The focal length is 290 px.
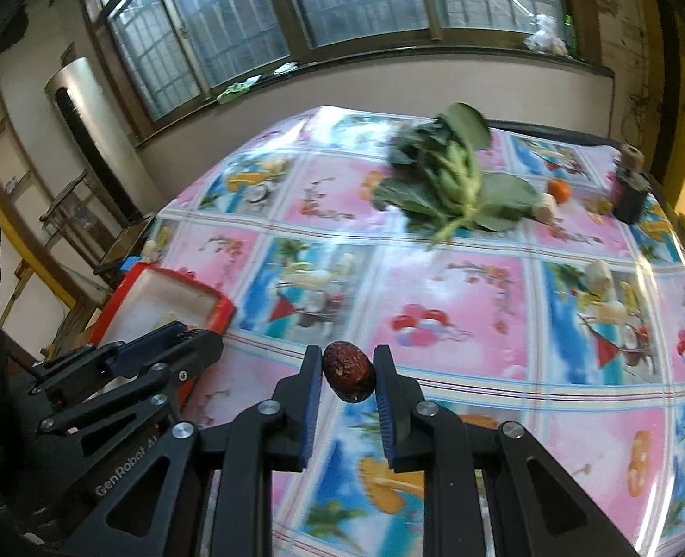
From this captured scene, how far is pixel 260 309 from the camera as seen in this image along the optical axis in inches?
10.22

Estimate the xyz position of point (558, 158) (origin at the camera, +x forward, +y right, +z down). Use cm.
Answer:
(29.7, 31.2, -17.7)

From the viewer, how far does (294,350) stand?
221 mm

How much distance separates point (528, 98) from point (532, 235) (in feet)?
3.089

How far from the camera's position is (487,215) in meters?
0.257

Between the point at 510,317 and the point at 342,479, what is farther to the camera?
the point at 510,317

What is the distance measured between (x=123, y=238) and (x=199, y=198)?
134.5cm

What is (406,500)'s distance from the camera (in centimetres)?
13.0

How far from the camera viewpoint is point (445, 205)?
277mm

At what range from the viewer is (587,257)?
19.5 centimetres

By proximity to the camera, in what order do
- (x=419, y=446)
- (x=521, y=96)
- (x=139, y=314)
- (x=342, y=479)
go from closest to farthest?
(x=419, y=446), (x=342, y=479), (x=139, y=314), (x=521, y=96)

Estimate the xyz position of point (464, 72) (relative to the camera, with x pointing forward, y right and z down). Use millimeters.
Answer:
(756, 436, -741)

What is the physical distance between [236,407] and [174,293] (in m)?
0.171

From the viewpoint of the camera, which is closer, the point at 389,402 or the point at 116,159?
the point at 389,402

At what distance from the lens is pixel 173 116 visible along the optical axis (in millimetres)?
1306

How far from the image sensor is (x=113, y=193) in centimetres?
124.0

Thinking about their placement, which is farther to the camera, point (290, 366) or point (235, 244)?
point (235, 244)

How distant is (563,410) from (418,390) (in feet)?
0.455

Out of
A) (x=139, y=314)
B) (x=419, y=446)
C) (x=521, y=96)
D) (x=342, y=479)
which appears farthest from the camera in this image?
(x=521, y=96)

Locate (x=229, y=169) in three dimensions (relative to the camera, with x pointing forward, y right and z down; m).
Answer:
(0.379, -0.167, -0.162)

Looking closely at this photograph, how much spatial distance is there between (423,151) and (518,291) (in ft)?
0.595

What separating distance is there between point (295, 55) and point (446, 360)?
1.331 meters

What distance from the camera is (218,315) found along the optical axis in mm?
233
